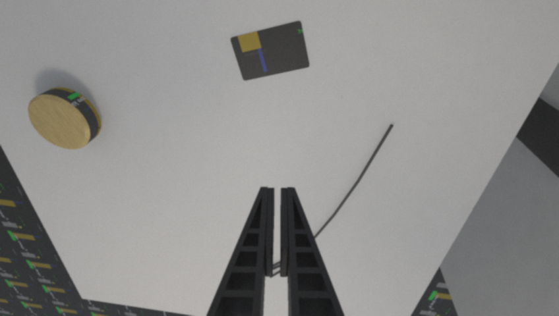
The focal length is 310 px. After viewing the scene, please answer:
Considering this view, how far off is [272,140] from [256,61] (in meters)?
0.11

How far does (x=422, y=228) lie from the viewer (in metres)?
0.50

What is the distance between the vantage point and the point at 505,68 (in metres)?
0.35

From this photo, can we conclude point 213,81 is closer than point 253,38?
No

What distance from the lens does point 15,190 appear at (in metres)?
1.94

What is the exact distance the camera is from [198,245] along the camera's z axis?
0.59 meters

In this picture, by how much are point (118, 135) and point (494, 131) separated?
0.52 meters

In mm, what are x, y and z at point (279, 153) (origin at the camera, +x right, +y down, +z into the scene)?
(0, -6, 446)

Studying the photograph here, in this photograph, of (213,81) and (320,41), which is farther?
(213,81)

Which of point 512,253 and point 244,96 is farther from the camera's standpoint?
point 512,253

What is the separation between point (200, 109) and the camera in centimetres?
42.0

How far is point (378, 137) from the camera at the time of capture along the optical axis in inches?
16.27

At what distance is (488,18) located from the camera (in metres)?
0.32

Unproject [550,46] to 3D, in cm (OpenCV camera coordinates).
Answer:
(29.1, -12.0, 32.9)

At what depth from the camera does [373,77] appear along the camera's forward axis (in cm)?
36.9

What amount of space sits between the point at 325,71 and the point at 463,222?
0.33 m

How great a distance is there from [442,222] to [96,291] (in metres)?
0.76
